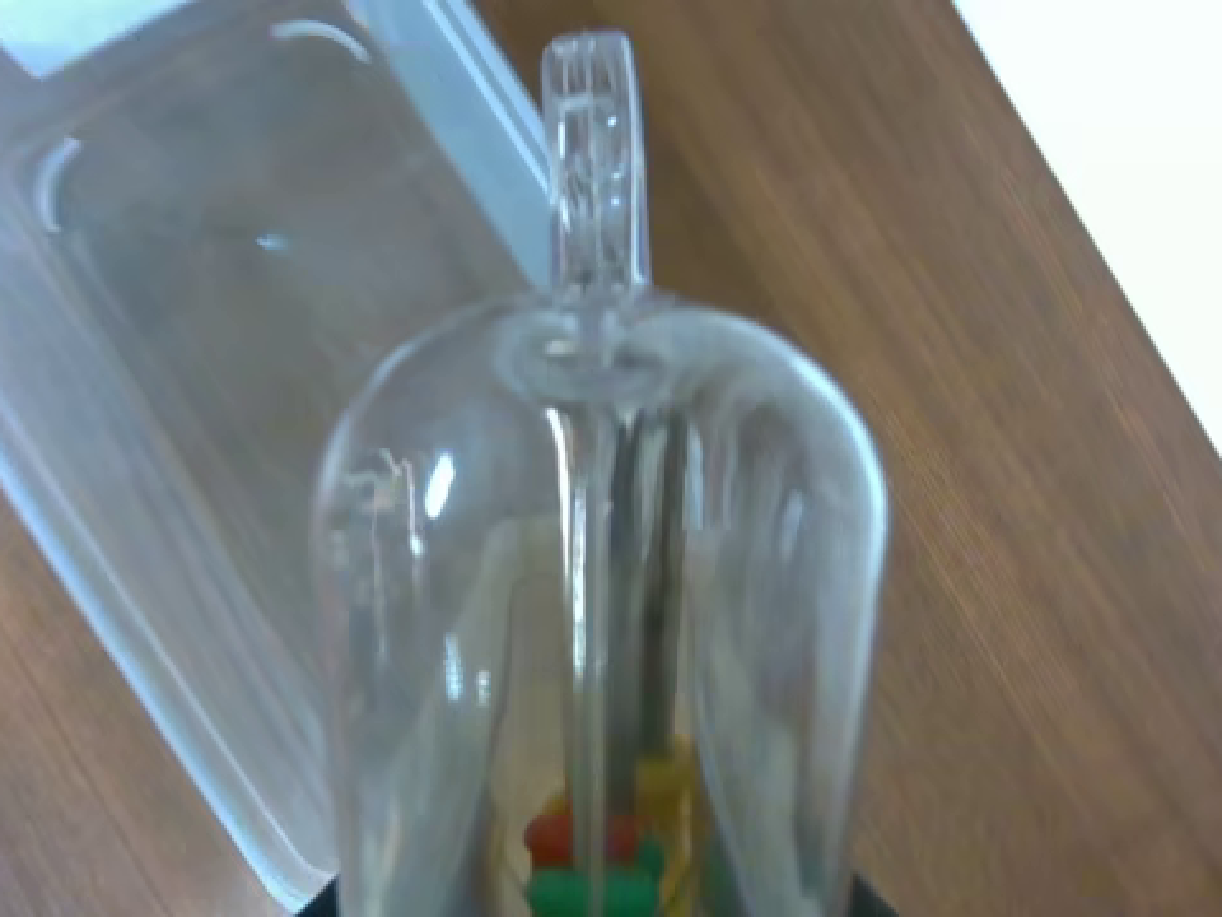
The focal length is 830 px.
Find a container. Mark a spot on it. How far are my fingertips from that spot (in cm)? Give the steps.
Where the fingertips would meet: at (583, 759), depth ≈ 9.5 cm
Container: at (171, 194), depth ≈ 33.7 cm
Ahead = object depth - fingertip depth = 33.7 - 9.5 = 24.2 cm
Right of the fingertips ≈ -17.0 cm
Down from the fingertips ≈ -14.2 cm
Total distance = sqrt(ahead^2 + right^2 + down^2) = sqrt(24.2^2 + (-17.0)^2 + (-14.2)^2) = 32.8 cm
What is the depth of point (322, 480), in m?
0.337
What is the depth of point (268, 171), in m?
0.342
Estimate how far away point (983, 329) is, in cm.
37.2
